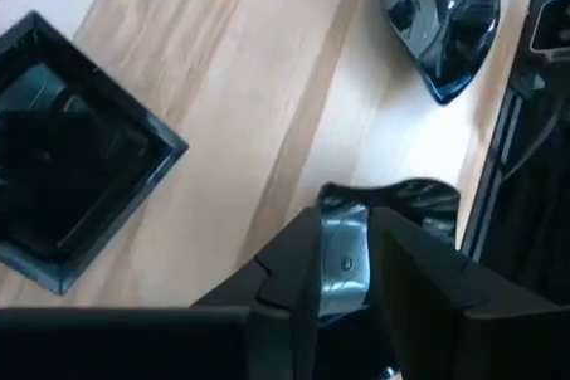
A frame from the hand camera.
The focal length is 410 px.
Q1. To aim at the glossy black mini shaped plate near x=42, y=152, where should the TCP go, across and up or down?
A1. 96 mm to the left / 13 mm up

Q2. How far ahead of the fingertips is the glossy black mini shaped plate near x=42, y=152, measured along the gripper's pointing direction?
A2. 25 mm

